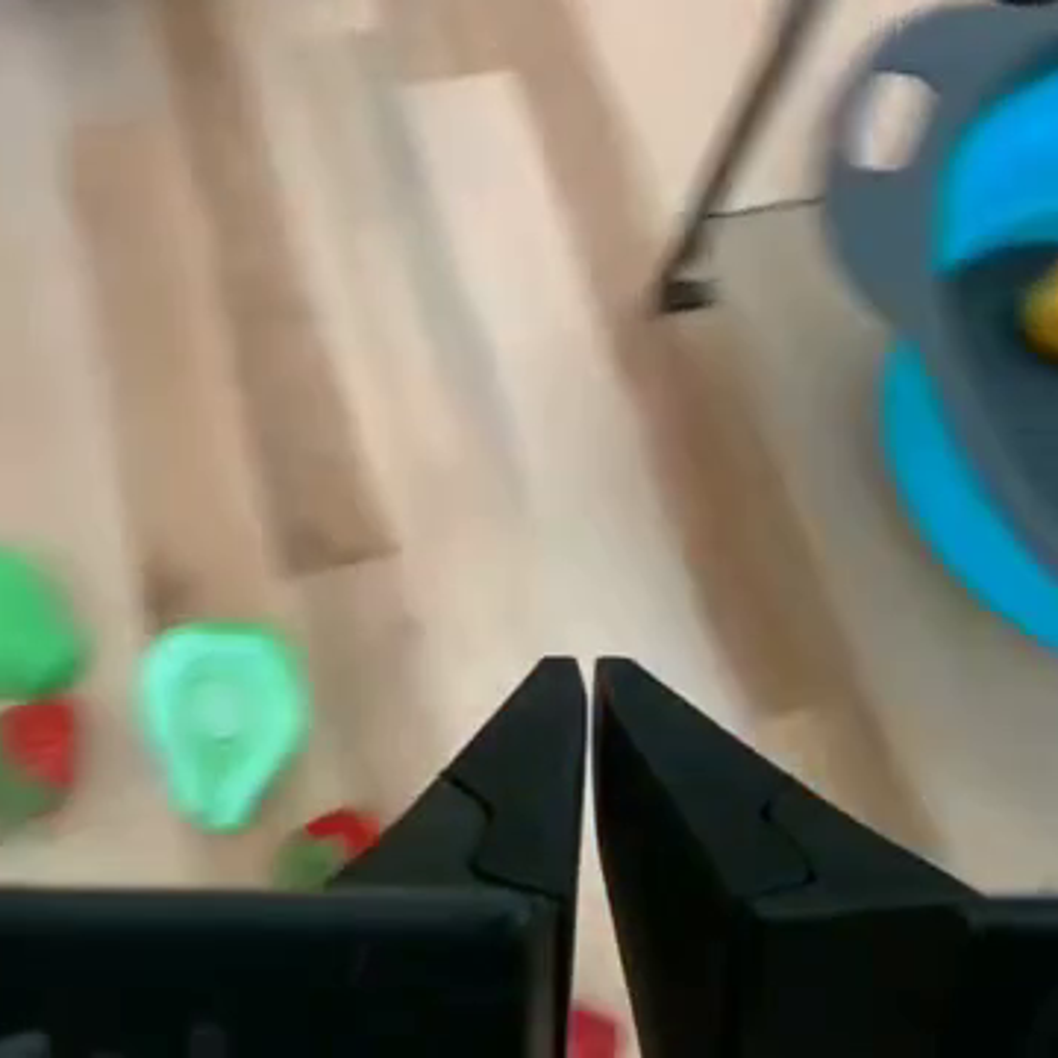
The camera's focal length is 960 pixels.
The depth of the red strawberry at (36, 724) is 26.7cm.
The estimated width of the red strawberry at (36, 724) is 1.9cm.
